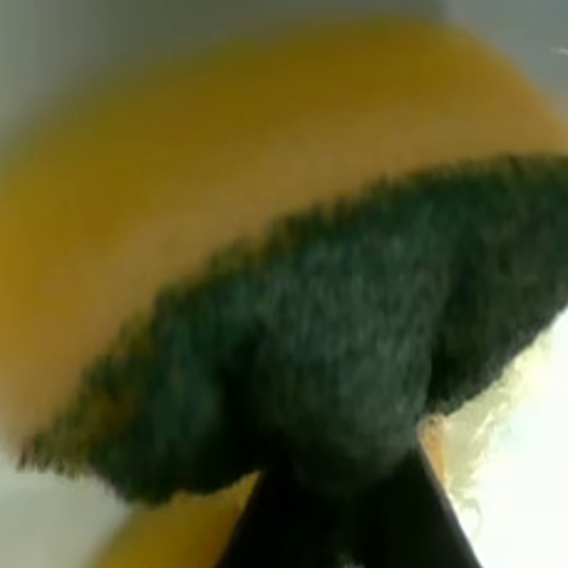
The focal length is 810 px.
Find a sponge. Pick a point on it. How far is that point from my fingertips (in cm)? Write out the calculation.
Where the fingertips would meet: at (348, 453), depth ≈ 9.5 cm
Sponge: at (266, 254), depth ≈ 7.7 cm
Forward = object depth − fingertip depth = 7.7 − 9.5 = -1.8 cm
Right of the fingertips ≈ -0.8 cm
Down from the fingertips ≈ -2.5 cm
Straight-line distance = √(forward² + right² + down²) = √((-1.8)² + (-0.8)² + (-2.5)²) = 3.2 cm
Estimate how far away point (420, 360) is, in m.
0.08
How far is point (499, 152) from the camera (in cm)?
8.6
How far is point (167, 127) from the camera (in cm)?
8.3
